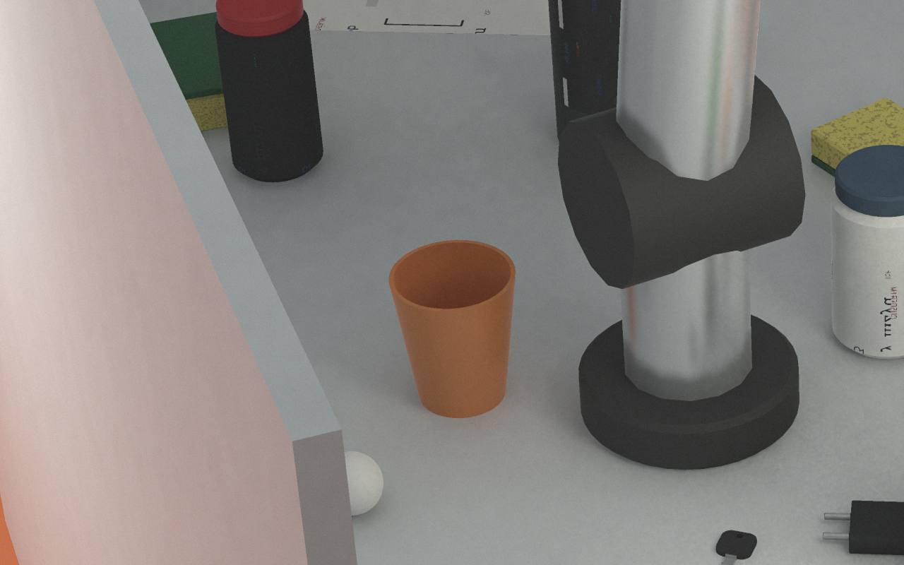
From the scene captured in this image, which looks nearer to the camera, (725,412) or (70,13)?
(70,13)

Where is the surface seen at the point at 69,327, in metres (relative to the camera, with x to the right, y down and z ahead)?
(-0.242, 0.028, 2.116)

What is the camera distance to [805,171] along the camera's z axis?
2366 mm

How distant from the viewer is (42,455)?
260.1 cm

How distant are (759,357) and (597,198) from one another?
0.178 m

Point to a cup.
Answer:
(456, 323)

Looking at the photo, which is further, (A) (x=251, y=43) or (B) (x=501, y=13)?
(B) (x=501, y=13)

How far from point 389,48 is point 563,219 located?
284mm

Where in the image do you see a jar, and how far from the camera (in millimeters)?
(269, 87), 2355 millimeters

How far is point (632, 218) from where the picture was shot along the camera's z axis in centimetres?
198.2

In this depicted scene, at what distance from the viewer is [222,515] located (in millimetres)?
1562

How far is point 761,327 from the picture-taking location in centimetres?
215.1

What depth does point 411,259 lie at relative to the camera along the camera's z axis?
84.61 inches

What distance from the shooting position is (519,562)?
2027 mm

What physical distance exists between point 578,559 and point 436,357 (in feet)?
0.580

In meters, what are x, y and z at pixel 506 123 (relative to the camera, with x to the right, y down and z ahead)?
(0.040, -0.116, 2.449)

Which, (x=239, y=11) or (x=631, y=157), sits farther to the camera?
(x=239, y=11)

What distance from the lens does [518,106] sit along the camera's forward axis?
8.099ft

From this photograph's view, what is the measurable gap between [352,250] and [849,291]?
37.1 centimetres
